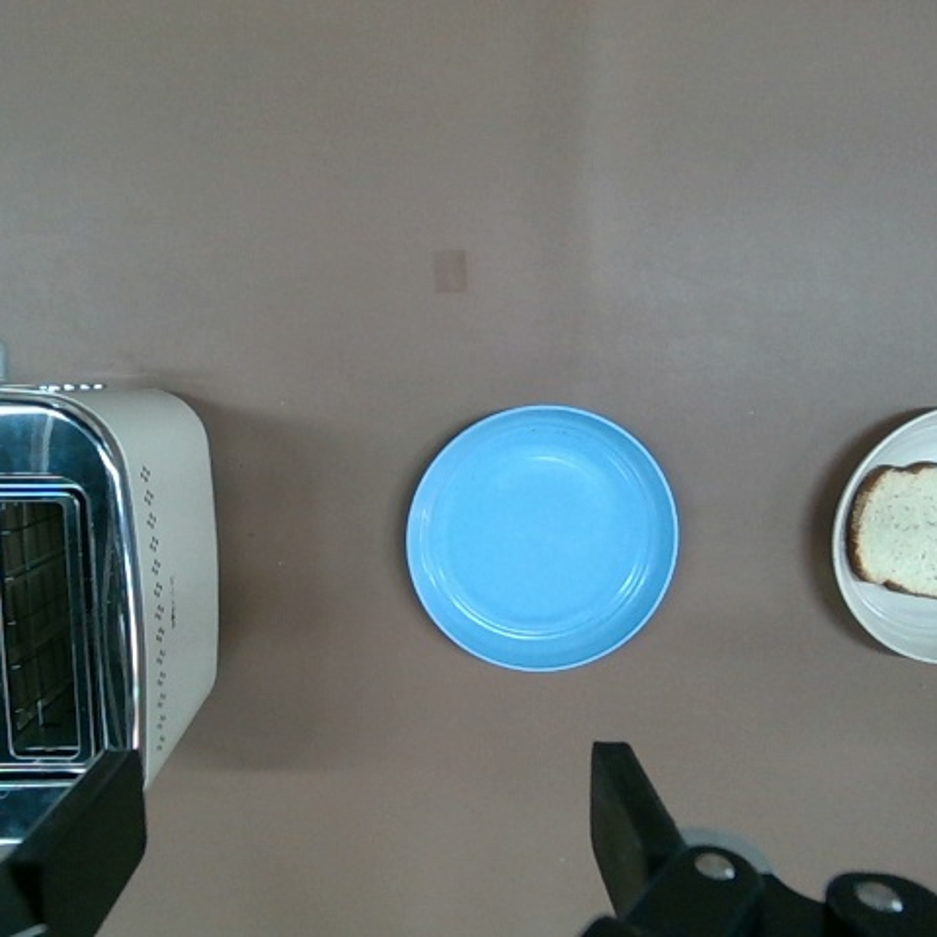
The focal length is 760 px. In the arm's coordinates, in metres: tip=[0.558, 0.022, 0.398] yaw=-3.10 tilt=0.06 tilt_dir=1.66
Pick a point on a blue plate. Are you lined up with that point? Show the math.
Blue plate: pixel (545, 539)
Going straight down, the gripper lands at: (404, 481)
Gap right in the image ≈ 0.104 m
Gap up in the image ≈ -0.045 m
Image right, in the arm's axes = (cos(yaw), sin(yaw)) = (cos(-3.10), sin(-3.10)) = (-0.999, -0.042)
Image up, in the arm's axes = (-sin(yaw), cos(yaw)) = (0.042, -0.999)
Move = gap right × image right + gap up × image up = 0.104 × (-0.999, -0.042) + (-0.045) × (0.042, -0.999) = (-0.106, 0.041) m
New position = tip + move = (0.558, 0.022) + (-0.106, 0.041) = (0.452, 0.063) m
Length of the move = √((-0.106)² + 0.041²) = 0.114 m
Lined up (within 0.02 m)? 0.114 ≥ 0.02, so no
